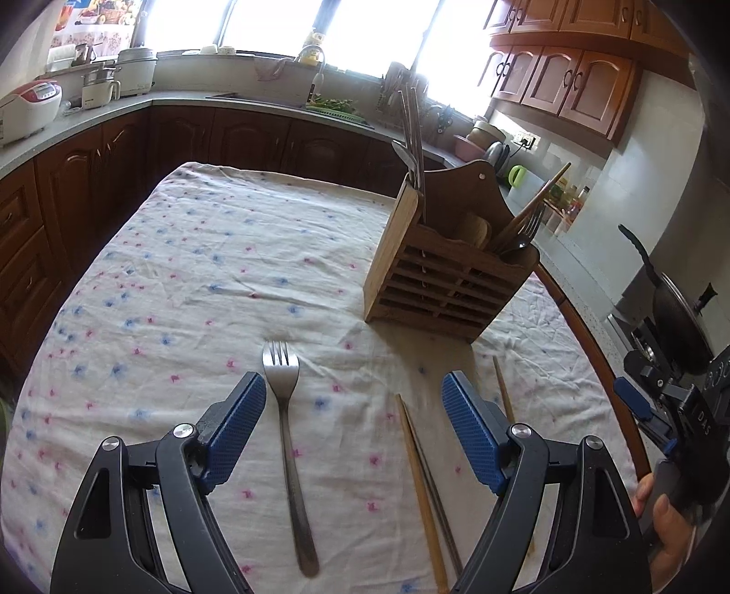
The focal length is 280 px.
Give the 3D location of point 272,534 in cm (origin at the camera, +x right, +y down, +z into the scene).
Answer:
(-4.8, 14.4, 12.3)

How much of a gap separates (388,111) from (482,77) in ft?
2.399

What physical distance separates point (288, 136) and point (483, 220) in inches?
43.78

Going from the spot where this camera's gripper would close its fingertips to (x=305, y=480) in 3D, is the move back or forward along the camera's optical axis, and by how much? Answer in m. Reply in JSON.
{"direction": "forward", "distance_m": 0.028}

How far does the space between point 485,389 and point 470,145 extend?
1565 millimetres

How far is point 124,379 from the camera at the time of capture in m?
0.156

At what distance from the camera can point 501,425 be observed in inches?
3.02

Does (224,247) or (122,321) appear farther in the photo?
(224,247)

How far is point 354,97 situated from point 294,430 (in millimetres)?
1734

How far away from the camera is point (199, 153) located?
3.388 ft

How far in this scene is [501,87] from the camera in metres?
1.067

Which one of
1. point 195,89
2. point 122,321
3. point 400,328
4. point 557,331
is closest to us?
point 122,321

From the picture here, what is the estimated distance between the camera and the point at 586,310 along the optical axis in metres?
0.444

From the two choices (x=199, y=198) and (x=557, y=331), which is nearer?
(x=199, y=198)

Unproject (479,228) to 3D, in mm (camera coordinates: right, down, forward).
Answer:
(116, -64, 231)

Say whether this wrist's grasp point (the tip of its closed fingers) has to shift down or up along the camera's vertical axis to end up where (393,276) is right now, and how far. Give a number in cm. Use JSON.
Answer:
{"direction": "up", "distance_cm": 5.6}

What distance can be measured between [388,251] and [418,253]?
0.033 meters

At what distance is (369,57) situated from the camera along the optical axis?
4.193ft

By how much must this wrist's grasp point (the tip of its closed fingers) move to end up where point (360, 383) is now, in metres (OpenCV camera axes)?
(0.008, 0.036, 0.101)

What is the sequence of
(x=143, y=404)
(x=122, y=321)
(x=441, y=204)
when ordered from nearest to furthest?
(x=143, y=404) < (x=122, y=321) < (x=441, y=204)

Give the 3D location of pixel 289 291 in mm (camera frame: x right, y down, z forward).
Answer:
(-62, -8, 282)

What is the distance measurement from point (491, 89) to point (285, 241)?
1686 millimetres

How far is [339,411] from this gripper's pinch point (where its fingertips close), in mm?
91

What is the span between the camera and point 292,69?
1188mm

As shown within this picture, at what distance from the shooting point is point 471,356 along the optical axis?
0.300 metres

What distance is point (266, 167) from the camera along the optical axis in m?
1.138

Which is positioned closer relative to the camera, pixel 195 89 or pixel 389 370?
pixel 389 370
